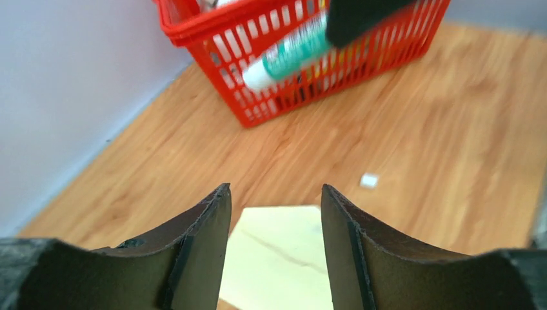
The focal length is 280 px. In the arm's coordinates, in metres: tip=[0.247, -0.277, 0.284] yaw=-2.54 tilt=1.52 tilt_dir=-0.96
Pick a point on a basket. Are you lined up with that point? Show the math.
Basket: at (226, 35)
Where the gripper would land if lowered straight down: (320, 288)
Offset right in the picture ≈ -0.076 m
Offset up in the picture ≈ 0.256 m
Picture right, in the arm's axes = (cos(yaw), sin(yaw)) = (cos(-2.54), sin(-2.54)) = (-0.824, -0.566)
Picture up, in the arm's axes = (-sin(yaw), cos(yaw)) = (0.566, -0.824)
Move = offset right * picture right + offset up * picture up = -0.076 * (-0.824, -0.566) + 0.256 * (0.566, -0.824) = (0.208, -0.168) m
Target = tip + move = (0.247, -0.277) + (0.208, -0.168) = (0.455, -0.445) m
Distance to move = sqrt(0.208^2 + (-0.168)^2) = 0.267 m
Lined up (within 0.02 m)? 0.267 >= 0.02, so no
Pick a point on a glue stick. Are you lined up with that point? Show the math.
Glue stick: at (304, 45)
Where the gripper would land if lowered straight down: (320, 288)
Offset right in the picture ≈ 0.025 m, after correcting for the viewing angle (in raw pixels, the point is left of the landing spot)
Offset up in the picture ≈ 0.064 m
Picture right, in the arm's axes = (cos(yaw), sin(yaw)) = (cos(-2.54), sin(-2.54)) = (-0.824, -0.566)
Picture up, in the arm's axes = (-sin(yaw), cos(yaw)) = (0.566, -0.824)
Move = offset right * picture right + offset up * picture up = 0.025 * (-0.824, -0.566) + 0.064 * (0.566, -0.824) = (0.016, -0.067) m
Target = tip + move = (0.247, -0.277) + (0.016, -0.067) = (0.263, -0.344) m
Distance to move = sqrt(0.016^2 + (-0.067)^2) = 0.069 m
Lined up (within 0.02 m)? 0.069 >= 0.02, so no
